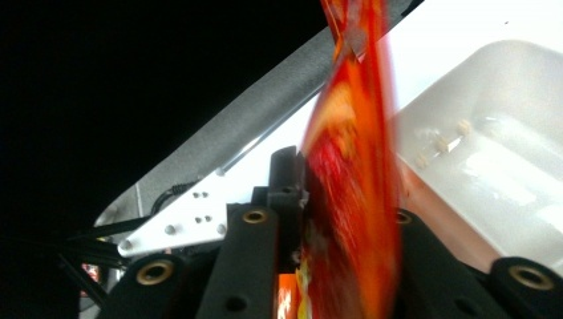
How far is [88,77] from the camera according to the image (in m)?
0.86

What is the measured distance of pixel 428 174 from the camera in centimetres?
27.2

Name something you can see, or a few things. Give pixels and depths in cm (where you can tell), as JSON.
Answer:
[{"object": "tray", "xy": [505, 133], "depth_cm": 25.3}, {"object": "bag", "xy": [352, 200]}]

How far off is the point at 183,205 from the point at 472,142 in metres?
0.26

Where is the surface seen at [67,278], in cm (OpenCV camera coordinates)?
(-76.8, 42.5, 102.9)

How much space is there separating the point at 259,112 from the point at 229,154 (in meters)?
0.23

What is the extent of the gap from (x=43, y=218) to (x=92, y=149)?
0.34m

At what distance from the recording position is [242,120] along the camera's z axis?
1.32m

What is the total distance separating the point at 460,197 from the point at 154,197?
4.533ft

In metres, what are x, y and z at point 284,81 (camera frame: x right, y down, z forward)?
(0.020, -0.354, 1.299)

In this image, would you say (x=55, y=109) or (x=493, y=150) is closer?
(x=493, y=150)

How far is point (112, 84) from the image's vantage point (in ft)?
2.97

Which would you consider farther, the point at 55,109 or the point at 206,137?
the point at 206,137

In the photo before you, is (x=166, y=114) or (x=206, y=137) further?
(x=206, y=137)

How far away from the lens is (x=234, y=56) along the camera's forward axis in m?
1.03

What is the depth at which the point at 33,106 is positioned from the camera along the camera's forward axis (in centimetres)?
85.5

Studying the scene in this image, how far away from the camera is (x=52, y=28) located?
73.9 cm

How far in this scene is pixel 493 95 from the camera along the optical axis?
24.2 centimetres
